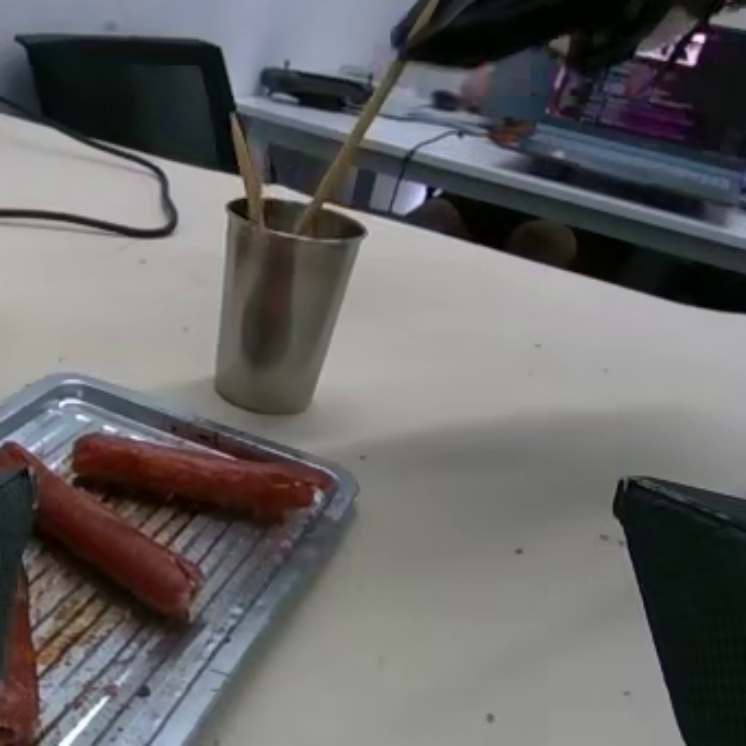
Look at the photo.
**Planning a pinch grasp on the cup: how wide is it? Reply in plain English.**
Looks like 53 millimetres.

**what depth is the cup at
Reply in plain English.**
Approximately 375 millimetres.

**Determine the length of the cup. Reply in plain English.**
It measures roughly 101 millimetres.

